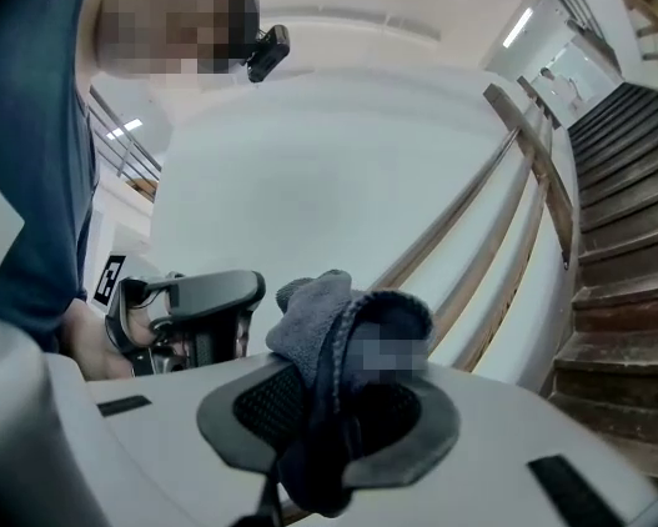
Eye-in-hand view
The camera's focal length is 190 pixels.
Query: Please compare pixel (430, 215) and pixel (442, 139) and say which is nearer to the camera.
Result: Pixel (430, 215)
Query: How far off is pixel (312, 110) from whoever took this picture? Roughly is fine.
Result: 65 centimeters
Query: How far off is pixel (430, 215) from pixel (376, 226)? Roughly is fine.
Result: 22 centimeters
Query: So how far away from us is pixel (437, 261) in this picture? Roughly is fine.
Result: 56 centimeters
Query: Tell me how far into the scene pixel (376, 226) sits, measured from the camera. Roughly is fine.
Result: 57 centimeters
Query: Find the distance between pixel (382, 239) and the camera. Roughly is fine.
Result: 57 centimeters
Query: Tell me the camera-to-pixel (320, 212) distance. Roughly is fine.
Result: 56 centimeters
